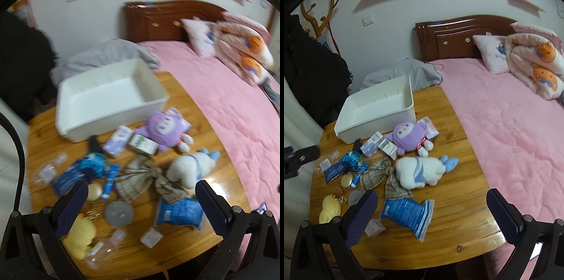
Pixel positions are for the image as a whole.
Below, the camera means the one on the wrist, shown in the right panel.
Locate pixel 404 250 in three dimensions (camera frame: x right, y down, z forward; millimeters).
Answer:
(-54, 262, 234)

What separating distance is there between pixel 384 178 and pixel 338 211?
0.19 m

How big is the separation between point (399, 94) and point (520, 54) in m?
0.93

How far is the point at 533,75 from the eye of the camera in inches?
24.87

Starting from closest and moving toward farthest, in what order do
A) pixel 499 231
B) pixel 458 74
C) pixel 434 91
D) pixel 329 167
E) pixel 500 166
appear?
1. pixel 499 231
2. pixel 329 167
3. pixel 500 166
4. pixel 434 91
5. pixel 458 74

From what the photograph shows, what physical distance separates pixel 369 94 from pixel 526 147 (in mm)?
745

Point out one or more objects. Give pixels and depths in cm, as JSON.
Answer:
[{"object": "empty white bin", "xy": [378, 108], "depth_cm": 55.4}, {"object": "blue packet", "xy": [407, 213], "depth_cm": 25.1}]

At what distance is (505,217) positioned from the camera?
64mm

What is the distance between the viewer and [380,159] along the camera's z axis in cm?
37.6

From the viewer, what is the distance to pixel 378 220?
27.5cm

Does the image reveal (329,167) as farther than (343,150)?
No

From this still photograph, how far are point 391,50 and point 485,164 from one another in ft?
3.68

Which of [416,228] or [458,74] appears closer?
[416,228]

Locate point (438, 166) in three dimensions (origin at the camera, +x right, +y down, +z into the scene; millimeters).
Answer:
(32, 59, 291)

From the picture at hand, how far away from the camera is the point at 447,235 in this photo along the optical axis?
0.24 m

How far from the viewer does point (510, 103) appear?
0.61 metres

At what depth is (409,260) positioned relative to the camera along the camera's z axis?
216 millimetres

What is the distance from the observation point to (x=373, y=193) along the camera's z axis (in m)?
0.10
